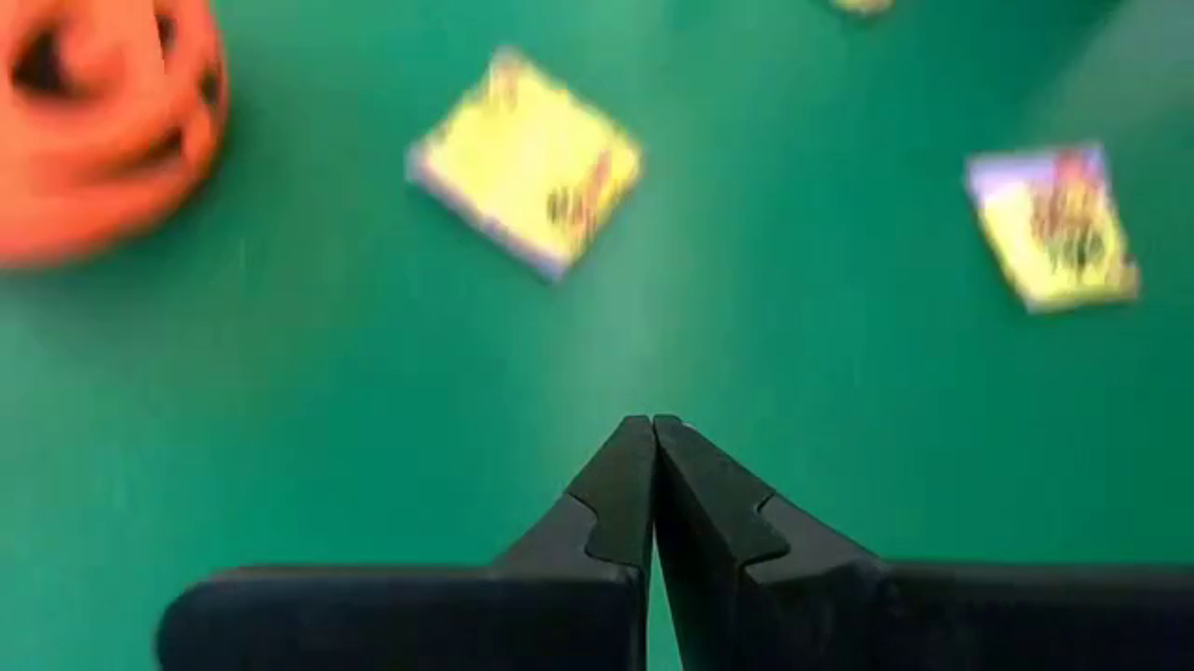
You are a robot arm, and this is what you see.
Prompt: Tell me the width of the yellow candy packet at (528, 161) in the real world. A rough figure will do.
Response: approx. 9 centimetres

Prompt: distance from the yellow candy packet at (528, 161) to the orange bucket at (114, 82)? A rough figure will do.
Response: approx. 15 centimetres

